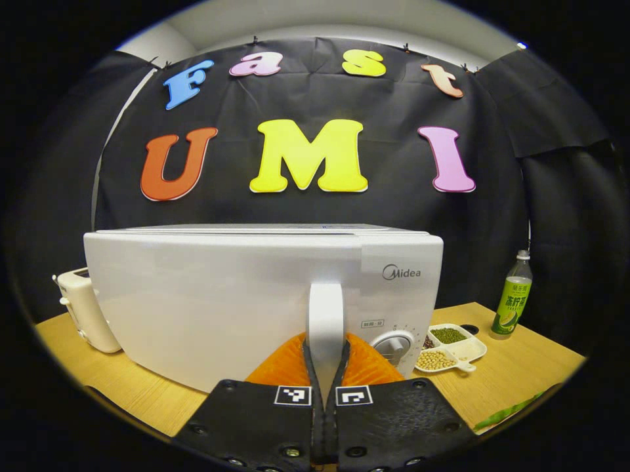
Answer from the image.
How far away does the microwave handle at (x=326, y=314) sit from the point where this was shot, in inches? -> 4.5 inches.
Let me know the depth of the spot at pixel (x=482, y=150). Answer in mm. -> 535 millimetres.
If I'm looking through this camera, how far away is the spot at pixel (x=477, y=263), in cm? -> 54.3 centimetres.
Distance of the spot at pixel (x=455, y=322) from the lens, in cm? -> 35.0 centimetres.
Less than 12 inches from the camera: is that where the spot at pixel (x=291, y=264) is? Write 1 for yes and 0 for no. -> 1
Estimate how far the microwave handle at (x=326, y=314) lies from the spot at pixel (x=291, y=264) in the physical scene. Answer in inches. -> 1.7 inches.
